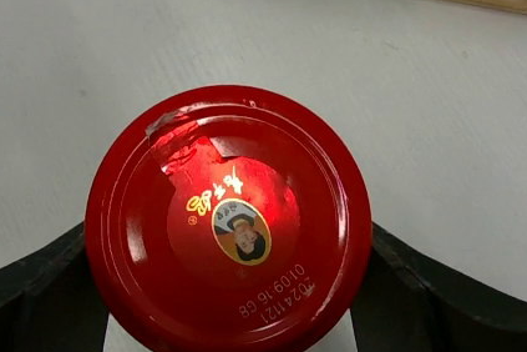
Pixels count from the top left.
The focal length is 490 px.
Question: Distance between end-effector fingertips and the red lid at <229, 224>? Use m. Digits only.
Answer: 0.042

